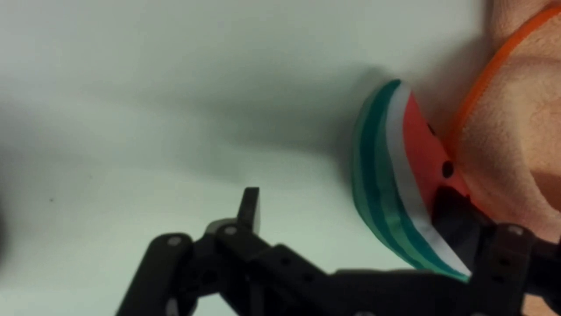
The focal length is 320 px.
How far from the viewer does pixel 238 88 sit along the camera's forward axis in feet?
0.556

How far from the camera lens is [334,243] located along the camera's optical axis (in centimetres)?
20.9

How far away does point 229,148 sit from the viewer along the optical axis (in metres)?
0.180

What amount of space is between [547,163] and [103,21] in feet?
0.778

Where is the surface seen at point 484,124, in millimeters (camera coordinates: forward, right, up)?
(158, 99, 17)

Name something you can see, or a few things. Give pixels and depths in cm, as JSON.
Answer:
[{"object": "toy watermelon slice", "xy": [381, 171], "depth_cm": 15.2}, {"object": "orange cloth", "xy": [513, 135], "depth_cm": 15.4}]

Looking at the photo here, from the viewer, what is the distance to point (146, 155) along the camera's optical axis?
176 millimetres

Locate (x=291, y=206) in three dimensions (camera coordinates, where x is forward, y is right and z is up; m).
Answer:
(0.196, 0.006, -0.029)

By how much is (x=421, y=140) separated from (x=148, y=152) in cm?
14.1

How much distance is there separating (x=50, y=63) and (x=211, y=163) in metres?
0.091

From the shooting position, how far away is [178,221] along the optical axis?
0.629ft

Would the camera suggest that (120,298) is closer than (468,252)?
No

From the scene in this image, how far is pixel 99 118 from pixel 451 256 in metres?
0.187

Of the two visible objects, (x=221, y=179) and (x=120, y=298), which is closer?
(x=221, y=179)

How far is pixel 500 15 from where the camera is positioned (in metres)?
0.165

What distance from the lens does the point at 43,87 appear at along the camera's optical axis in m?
0.159

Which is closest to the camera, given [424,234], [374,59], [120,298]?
[424,234]

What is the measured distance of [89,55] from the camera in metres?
0.157
